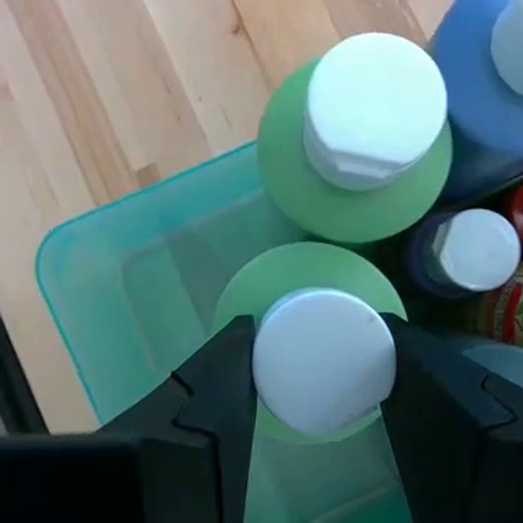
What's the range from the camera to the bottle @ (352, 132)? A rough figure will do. roughly 0.09 meters
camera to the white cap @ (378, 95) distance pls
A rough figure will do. roughly 0.09 meters
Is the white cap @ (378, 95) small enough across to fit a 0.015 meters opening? no
